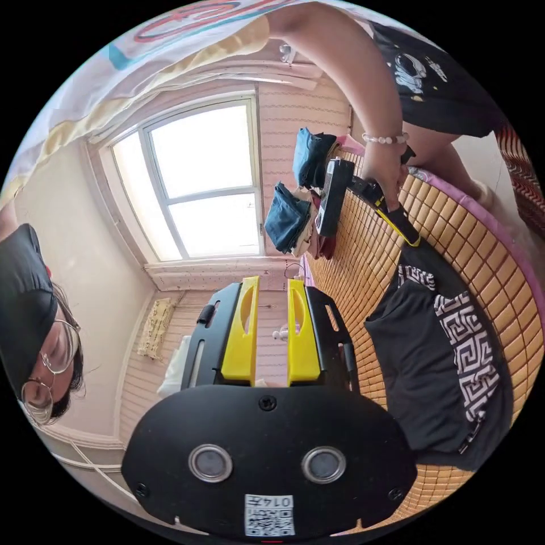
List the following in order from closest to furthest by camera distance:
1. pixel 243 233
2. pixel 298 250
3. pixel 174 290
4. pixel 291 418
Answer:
1. pixel 291 418
2. pixel 298 250
3. pixel 243 233
4. pixel 174 290

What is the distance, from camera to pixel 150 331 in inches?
72.41

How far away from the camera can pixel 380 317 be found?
1.295 feet

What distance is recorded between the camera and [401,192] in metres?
0.276

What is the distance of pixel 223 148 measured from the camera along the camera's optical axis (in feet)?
4.268

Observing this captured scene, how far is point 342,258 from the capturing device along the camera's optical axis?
0.672 metres

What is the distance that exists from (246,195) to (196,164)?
2.301ft

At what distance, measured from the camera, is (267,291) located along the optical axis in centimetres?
256.7

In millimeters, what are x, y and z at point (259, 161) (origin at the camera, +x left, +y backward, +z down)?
(156, -1323, -1133)

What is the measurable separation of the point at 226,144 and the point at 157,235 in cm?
170.4

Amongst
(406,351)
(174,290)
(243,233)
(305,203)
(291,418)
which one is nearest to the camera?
(291,418)

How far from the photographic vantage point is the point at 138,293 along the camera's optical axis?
2.080 meters

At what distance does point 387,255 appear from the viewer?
0.369m

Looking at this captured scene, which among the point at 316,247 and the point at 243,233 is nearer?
the point at 316,247

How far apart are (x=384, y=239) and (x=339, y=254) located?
32.5cm

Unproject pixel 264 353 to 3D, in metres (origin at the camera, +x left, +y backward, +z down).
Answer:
(0.141, -1.941, 1.002)

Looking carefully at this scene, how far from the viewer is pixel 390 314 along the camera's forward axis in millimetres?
344

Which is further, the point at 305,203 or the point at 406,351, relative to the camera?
the point at 305,203

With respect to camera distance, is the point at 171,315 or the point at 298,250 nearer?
the point at 298,250

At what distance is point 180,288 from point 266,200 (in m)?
2.130

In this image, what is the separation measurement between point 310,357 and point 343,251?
2.190 ft

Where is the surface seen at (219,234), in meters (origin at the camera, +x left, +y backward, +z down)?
(0.768, -2.100, -0.597)

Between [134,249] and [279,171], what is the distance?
7.714 ft
